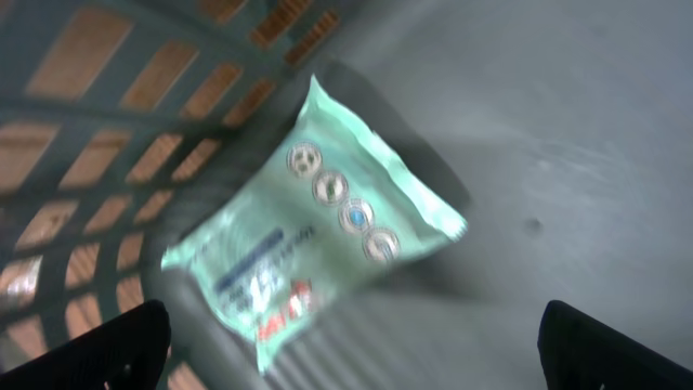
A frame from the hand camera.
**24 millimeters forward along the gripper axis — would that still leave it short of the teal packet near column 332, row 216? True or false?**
true

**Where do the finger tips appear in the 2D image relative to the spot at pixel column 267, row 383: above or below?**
above

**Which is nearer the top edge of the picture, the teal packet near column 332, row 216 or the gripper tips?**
the teal packet near column 332, row 216

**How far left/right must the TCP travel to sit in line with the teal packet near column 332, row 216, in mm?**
left 5 millimeters

